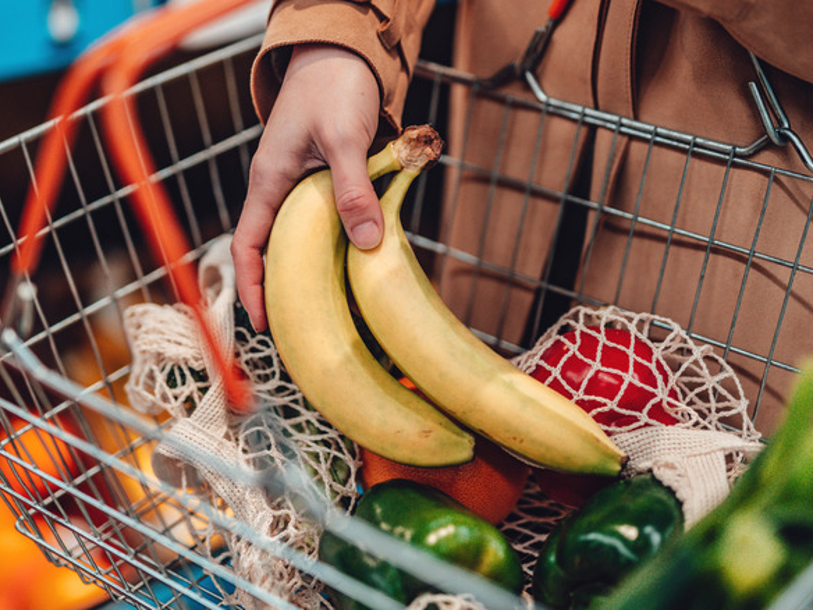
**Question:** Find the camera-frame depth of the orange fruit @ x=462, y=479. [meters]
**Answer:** 0.526 m

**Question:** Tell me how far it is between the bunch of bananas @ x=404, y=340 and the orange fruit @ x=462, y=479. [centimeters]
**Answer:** 7.7 cm

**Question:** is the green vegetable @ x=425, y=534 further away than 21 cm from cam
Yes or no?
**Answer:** yes

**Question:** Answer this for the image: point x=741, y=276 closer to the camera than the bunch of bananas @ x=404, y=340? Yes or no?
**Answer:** no

